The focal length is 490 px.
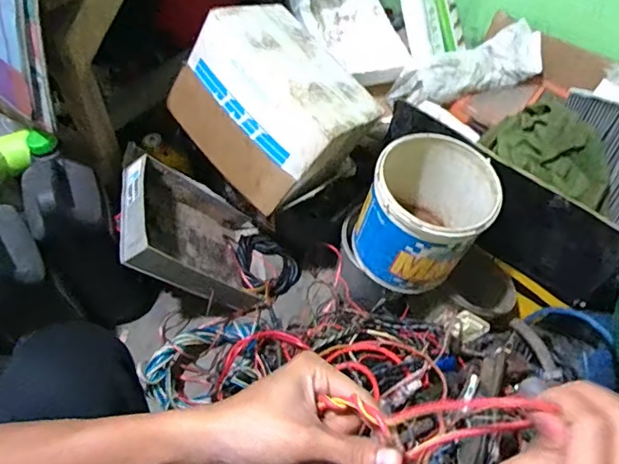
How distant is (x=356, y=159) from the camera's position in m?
0.90

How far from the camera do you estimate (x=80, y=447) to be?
311 mm

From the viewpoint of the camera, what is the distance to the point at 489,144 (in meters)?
0.85

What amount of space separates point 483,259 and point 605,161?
0.24 meters

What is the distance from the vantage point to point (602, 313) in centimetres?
81.2

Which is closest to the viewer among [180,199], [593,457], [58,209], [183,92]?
[593,457]

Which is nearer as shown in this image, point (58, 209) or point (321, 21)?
point (58, 209)

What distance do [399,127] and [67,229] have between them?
0.57m

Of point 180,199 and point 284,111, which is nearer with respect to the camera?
point 284,111

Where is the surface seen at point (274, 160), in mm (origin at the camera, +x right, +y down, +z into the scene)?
(-54, -111, 746)

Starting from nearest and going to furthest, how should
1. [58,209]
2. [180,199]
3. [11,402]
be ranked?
[11,402] → [58,209] → [180,199]

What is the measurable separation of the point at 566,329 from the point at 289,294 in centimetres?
51.3

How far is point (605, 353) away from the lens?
827 mm

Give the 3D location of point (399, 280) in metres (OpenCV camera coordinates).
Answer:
(0.144, 0.077, 0.785)

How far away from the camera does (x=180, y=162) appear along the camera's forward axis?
3.115ft

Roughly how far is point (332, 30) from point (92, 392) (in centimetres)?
80.2

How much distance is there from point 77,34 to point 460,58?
665mm

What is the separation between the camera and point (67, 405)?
16.59 inches

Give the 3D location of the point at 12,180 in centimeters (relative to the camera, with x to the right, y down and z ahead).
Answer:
(-51.1, -8.9, 81.4)

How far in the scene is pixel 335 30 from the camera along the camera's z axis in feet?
3.19

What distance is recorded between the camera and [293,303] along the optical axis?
0.97m

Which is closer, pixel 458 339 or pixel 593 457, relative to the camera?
pixel 593 457

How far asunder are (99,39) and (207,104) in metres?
0.18
